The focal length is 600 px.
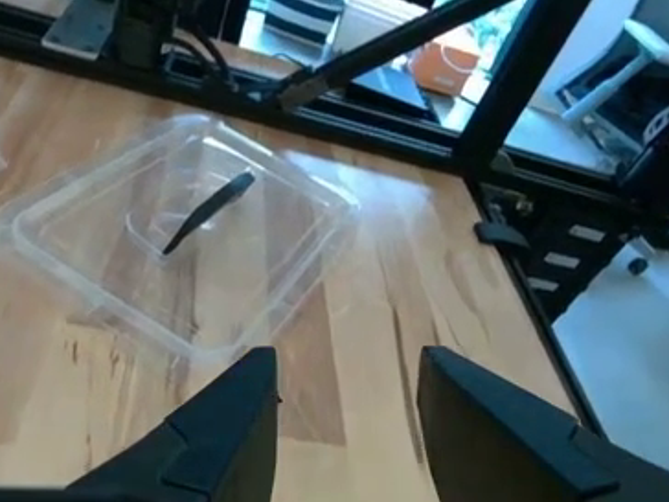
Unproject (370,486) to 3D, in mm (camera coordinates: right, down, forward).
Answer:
(19, 131, 330)

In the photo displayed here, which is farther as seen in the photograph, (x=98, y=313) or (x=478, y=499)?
(x=98, y=313)

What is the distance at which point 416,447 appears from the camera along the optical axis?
363mm

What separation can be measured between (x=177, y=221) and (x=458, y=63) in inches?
115.78

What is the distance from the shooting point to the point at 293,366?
1.228ft

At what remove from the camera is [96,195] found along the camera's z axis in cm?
42.7

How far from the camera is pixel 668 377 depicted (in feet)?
6.34

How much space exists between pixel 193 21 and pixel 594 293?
1.96 meters

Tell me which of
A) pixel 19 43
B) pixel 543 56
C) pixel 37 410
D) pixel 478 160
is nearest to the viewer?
pixel 37 410

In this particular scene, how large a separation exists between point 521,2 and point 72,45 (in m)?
0.43

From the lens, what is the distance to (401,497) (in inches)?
13.05

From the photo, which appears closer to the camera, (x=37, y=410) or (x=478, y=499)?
(x=478, y=499)

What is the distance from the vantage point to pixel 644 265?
2.43 meters

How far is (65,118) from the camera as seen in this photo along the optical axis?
1.589ft

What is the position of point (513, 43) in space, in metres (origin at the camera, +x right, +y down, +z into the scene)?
(0.169, -0.199, 0.594)

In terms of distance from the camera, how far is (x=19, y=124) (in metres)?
0.46

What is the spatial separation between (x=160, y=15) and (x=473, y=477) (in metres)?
0.54

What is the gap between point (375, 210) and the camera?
555 millimetres

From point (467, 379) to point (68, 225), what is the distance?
36.7 cm

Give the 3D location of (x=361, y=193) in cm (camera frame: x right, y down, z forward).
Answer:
(2.3, -5.3, 56.9)

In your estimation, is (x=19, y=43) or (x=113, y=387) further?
(x=19, y=43)

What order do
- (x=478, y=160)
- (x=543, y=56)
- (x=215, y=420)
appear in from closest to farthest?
(x=215, y=420), (x=543, y=56), (x=478, y=160)
